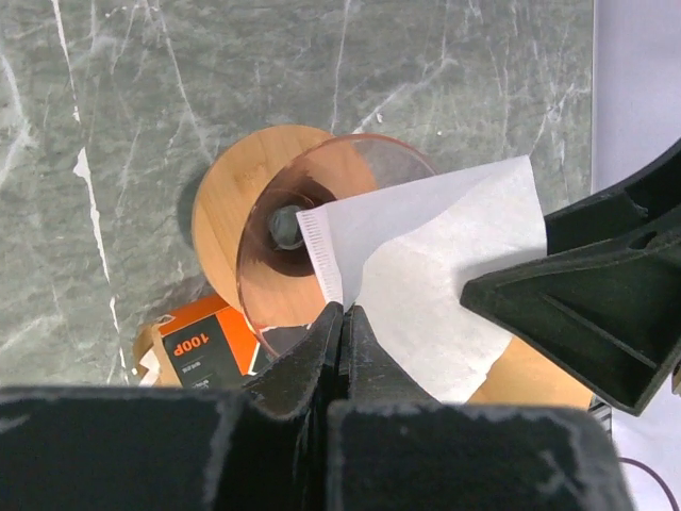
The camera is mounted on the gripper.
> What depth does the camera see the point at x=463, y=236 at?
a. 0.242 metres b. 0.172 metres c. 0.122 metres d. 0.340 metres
b
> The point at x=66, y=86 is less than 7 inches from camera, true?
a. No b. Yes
a
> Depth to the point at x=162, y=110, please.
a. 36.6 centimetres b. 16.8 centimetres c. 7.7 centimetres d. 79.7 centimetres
a
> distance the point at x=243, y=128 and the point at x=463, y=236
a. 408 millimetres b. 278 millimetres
b
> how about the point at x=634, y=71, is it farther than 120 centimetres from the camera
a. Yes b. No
b
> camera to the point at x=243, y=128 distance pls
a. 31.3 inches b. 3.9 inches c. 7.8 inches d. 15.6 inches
d
